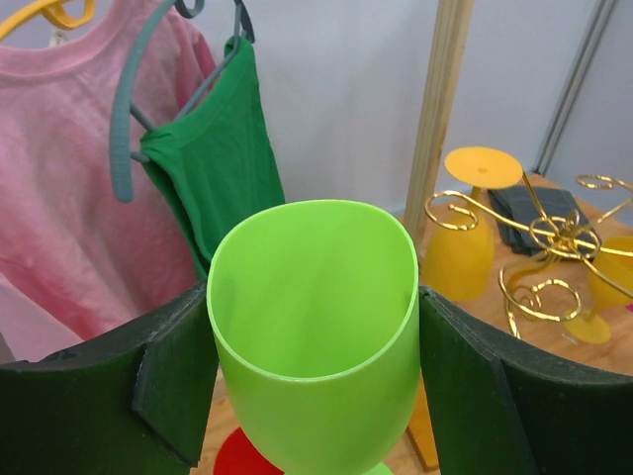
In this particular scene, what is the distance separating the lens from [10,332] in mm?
293

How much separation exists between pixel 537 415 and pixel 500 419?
14 millimetres

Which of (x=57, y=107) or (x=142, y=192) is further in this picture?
(x=142, y=192)

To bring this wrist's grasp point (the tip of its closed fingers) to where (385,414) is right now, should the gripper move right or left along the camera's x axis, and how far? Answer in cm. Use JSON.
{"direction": "right", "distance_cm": 1.9}

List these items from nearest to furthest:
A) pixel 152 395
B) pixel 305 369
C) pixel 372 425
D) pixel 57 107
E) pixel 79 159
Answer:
pixel 152 395
pixel 372 425
pixel 305 369
pixel 57 107
pixel 79 159

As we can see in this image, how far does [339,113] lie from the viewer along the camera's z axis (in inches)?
28.18

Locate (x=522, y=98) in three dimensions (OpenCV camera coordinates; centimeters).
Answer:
(47.2, -33.6, 90.2)

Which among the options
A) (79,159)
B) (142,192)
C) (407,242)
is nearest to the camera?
(407,242)

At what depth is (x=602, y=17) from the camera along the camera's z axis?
82.5cm

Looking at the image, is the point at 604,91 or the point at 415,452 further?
the point at 604,91

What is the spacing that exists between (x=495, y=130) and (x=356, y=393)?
968 mm

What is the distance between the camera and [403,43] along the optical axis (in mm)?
686

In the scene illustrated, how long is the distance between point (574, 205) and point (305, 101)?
66.8 centimetres

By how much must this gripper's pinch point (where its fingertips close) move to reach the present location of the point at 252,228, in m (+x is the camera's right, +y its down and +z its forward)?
(-0.026, -0.023, 0.000)

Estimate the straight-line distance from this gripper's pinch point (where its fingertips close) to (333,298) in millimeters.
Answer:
26

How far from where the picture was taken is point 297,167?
0.75 meters

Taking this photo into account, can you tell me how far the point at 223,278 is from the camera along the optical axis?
0.14m

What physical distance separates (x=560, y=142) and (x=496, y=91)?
29.5 cm

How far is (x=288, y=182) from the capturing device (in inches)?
29.76

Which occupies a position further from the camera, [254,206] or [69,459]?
[254,206]

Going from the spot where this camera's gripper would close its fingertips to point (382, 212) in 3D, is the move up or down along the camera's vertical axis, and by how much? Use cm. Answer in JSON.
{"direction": "up", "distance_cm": 3.0}

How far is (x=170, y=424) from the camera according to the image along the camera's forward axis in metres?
0.09

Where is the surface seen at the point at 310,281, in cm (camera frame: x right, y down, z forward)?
(-0.6, 1.8, 17.1)

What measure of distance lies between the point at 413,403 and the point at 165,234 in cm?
39.4

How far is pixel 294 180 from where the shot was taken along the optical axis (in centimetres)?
76.0

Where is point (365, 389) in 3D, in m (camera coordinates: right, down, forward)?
(0.011, 0.040, 0.103)

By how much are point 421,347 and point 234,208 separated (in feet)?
1.22
